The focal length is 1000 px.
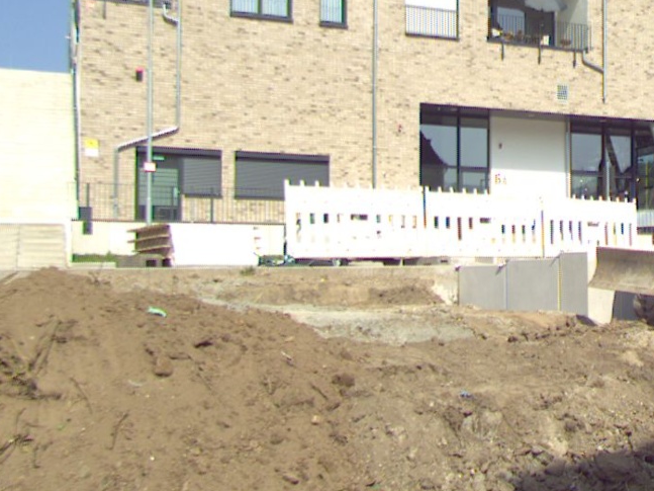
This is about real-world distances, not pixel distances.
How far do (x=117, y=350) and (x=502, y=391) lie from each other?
2348 millimetres

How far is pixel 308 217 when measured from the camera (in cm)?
1335

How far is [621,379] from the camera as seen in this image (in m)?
6.86

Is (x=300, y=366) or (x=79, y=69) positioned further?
(x=79, y=69)

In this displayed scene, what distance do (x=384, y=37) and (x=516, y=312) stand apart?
23.9 m

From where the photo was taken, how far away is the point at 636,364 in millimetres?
7765

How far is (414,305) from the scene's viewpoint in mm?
11072

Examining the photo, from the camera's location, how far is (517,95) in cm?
3403

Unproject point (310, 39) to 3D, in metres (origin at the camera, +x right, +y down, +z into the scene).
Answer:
(-0.42, -6.22, 32.30)

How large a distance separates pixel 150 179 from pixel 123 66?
3.25 metres

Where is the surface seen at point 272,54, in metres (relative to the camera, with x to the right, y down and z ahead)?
(-1.58, -5.69, 31.98)

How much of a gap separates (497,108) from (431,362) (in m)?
29.9

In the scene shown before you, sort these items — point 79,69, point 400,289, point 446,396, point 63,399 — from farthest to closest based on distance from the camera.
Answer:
point 79,69 > point 400,289 > point 446,396 > point 63,399

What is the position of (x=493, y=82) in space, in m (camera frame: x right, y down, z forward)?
(5.68, -5.35, 33.83)

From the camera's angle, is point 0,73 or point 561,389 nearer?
point 561,389

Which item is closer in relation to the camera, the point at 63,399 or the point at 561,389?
the point at 63,399

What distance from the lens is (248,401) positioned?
617 cm

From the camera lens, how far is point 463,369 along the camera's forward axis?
7.27 metres

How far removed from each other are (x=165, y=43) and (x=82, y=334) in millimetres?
26075

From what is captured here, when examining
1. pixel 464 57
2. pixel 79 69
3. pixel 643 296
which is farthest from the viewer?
pixel 464 57

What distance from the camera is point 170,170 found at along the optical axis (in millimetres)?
31390

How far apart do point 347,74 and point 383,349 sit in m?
25.8

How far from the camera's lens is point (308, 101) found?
32244 millimetres
